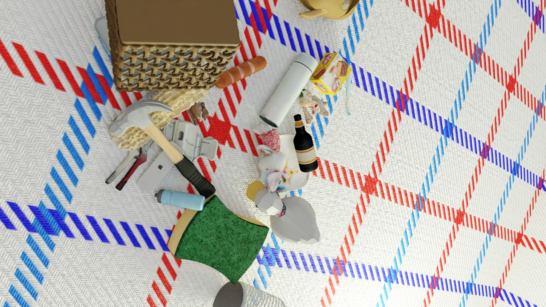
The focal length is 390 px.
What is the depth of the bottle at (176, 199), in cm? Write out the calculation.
Edges: (155, 195), (204, 203)
Real span across the view ≈ 13.2 cm
Apparent span = √((204 - 155)² + (203 - 195)²) = 50 px
Depth = focal length · real span / apparent span = 390 · 13.2 / 50 = 103.0 cm
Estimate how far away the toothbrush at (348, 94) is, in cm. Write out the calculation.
Edges: (348, 75), (348, 116)
Real span across the view ≈ 13.7 cm
Apparent span = 116 - 75 = 41 px
Depth = focal length · real span / apparent span = 390 · 13.7 / 41 = 130.3 cm
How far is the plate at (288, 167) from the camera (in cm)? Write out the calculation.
Edges: (283, 134), (283, 191)
Real span across the view ≈ 18.1 cm
Apparent span = 191 - 134 = 57 px
Depth = focal length · real span / apparent span = 390 · 18.1 / 57 = 123.8 cm
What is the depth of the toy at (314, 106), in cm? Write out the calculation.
Edges: (302, 89), (312, 121)
Real span across the view ≈ 10.1 cm
Apparent span = √((312 - 302)² + (121 - 89)²) = 34 px
Depth = focal length · real span / apparent span = 390 · 10.1 / 34 = 115.9 cm
